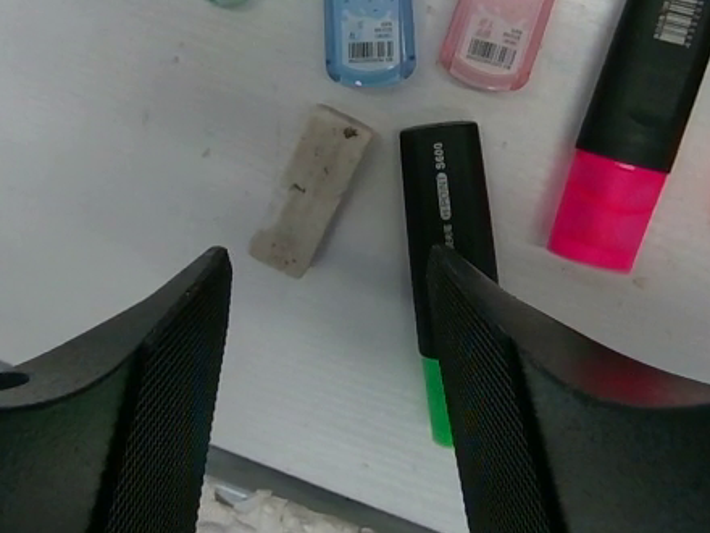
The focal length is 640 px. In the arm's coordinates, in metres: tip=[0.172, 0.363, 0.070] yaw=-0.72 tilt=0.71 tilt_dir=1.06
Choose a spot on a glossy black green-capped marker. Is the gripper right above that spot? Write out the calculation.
Glossy black green-capped marker: at (447, 197)
Going straight down, the gripper lands at: (364, 195)
Gap right in the picture ≈ 0.027 m
Gap up in the picture ≈ 0.002 m
Picture right, in the arm's axes = (cos(yaw), sin(yaw)) = (cos(-0.72), sin(-0.72)) = (0.752, -0.659)
Picture up, in the arm's axes = (-sin(yaw), cos(yaw)) = (0.659, 0.752)
Move = gap right × picture right + gap up × picture up = 0.027 × (0.752, -0.659) + 0.002 × (0.659, 0.752) = (0.022, -0.016) m
Goal = tip + move = (0.172, 0.363) + (0.022, -0.016) = (0.194, 0.347) m
Length of the move = √(0.022² + (-0.016)²) = 0.027 m
Lined up (within 0.02 m)? 0.027 ≥ 0.02, so no
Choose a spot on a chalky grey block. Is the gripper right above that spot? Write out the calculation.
Chalky grey block: at (312, 189)
Going straight down, the gripper lands at: (364, 195)
Gap right in the picture ≈ -0.015 m
Gap up in the picture ≈ 0.003 m
Picture right, in the arm's axes = (cos(yaw), sin(yaw)) = (cos(-0.72), sin(-0.72)) = (0.752, -0.659)
Picture up, in the arm's axes = (-sin(yaw), cos(yaw)) = (0.659, 0.752)
Move = gap right × picture right + gap up × picture up = -0.015 × (0.752, -0.659) + 0.003 × (0.659, 0.752) = (-0.009, 0.012) m
Goal = tip + move = (0.172, 0.363) + (-0.009, 0.012) = (0.163, 0.375) m
Length of the move = √((-0.009)² + 0.012²) = 0.015 m
Lined up (within 0.02 m)? 0.015 < 0.02, so yes
